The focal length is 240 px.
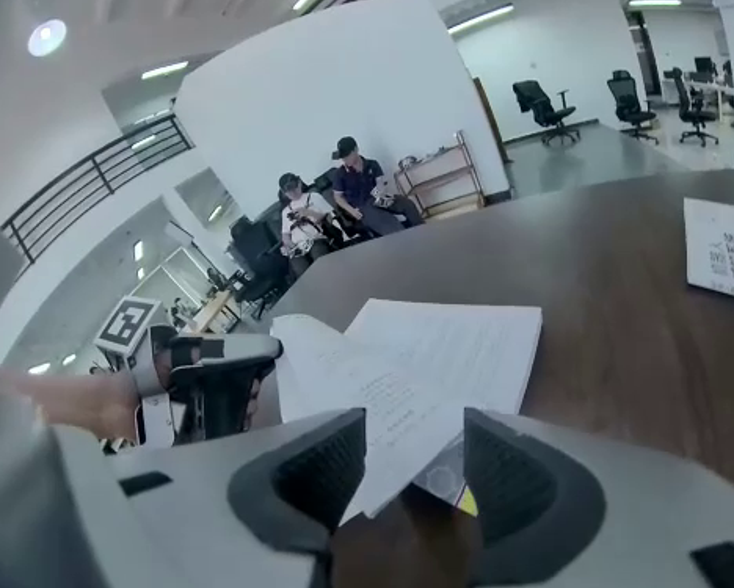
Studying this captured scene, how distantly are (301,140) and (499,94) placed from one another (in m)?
3.634

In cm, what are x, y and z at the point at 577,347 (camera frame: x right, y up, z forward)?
(18.8, -4.9, 15.9)

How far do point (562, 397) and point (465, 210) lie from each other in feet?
7.238

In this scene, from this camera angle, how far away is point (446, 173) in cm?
211.7

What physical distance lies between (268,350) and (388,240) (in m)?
0.457

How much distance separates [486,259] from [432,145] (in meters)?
2.262

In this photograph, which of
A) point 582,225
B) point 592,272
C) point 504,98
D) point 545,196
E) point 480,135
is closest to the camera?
point 592,272

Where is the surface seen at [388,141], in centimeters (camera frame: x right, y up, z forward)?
(17.1, 157.7, 221.6)

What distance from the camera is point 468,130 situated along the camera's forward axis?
5.932 ft

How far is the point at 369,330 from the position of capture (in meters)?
0.360

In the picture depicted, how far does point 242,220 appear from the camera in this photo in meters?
2.746

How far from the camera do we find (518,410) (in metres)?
0.159

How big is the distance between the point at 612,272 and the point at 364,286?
41.3 centimetres

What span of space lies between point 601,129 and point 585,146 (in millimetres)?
1130

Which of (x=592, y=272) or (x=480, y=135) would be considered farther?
(x=480, y=135)

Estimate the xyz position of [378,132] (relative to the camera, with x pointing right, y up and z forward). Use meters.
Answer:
(0.068, 1.668, 2.191)

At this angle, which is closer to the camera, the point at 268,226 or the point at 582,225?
the point at 582,225

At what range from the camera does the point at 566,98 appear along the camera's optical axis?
2544mm

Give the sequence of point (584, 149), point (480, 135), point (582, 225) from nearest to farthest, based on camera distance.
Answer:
point (582, 225)
point (480, 135)
point (584, 149)

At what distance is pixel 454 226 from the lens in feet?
1.537

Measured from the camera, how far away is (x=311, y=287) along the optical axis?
0.671m

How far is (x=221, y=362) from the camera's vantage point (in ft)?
0.659

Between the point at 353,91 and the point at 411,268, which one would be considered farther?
the point at 353,91
